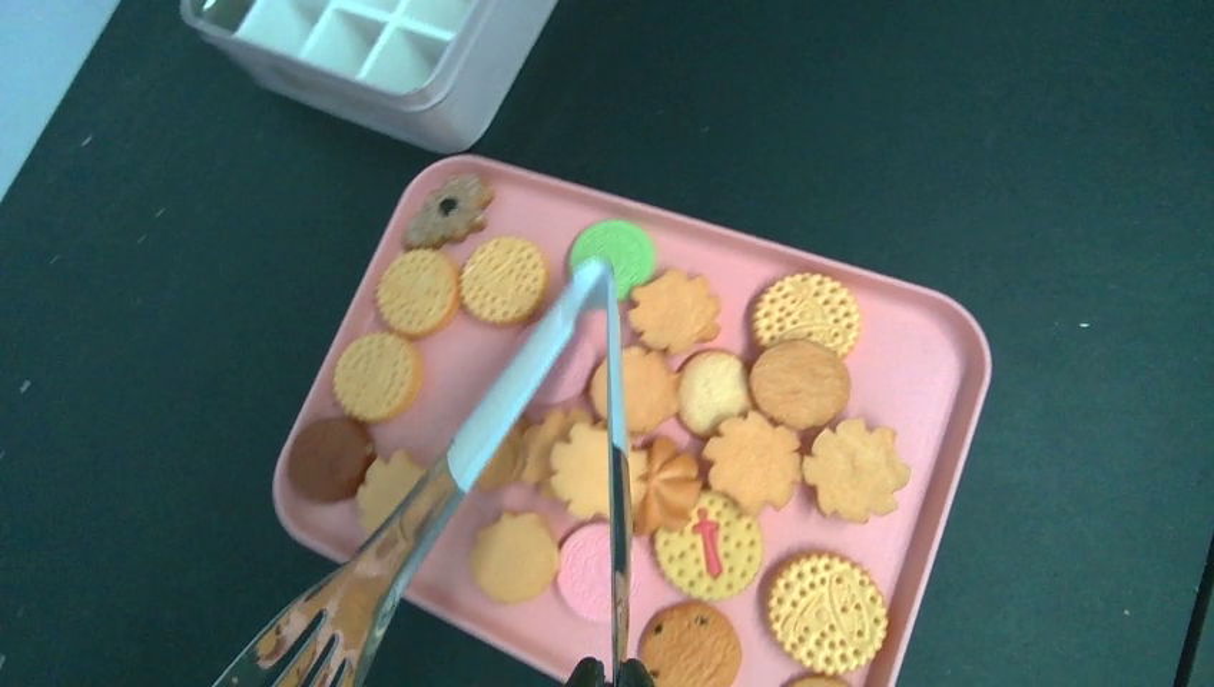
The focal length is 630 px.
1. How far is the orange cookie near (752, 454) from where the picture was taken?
27.6 centimeters
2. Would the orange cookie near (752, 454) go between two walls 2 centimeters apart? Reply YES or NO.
NO
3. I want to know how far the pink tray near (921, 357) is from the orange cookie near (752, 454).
8.9 centimeters
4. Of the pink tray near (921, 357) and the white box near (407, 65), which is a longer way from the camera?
the white box
